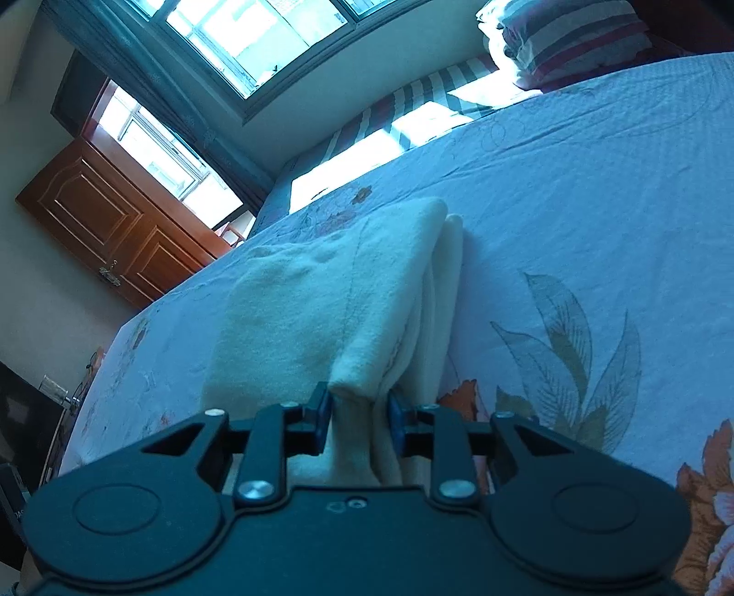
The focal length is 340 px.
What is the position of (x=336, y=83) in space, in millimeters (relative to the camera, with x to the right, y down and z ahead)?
(-111, -1195, 1501)

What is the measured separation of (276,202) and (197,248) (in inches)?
57.28

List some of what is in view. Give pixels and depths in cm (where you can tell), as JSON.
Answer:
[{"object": "floral bedsheet", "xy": [573, 193], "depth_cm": 19.3}, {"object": "cream garment", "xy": [334, 293]}]

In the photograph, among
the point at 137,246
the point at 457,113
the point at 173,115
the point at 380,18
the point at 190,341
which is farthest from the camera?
the point at 137,246

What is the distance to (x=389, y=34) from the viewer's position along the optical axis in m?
1.255

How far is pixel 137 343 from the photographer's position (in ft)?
2.238

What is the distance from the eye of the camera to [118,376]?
25.67 inches

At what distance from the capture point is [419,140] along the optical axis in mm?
1006

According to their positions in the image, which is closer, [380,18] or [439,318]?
[439,318]

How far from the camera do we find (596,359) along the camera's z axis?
132 millimetres

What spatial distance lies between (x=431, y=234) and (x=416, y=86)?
1.627 metres

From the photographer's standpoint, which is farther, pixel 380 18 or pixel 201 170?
pixel 201 170

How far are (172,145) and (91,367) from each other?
3.094 metres

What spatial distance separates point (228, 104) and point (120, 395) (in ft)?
5.916

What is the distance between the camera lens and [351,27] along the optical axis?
4.150ft

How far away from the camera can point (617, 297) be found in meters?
0.140

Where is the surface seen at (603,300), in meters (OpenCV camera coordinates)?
(0.128, -0.005, 0.144)

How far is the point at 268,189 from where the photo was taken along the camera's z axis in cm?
191.0
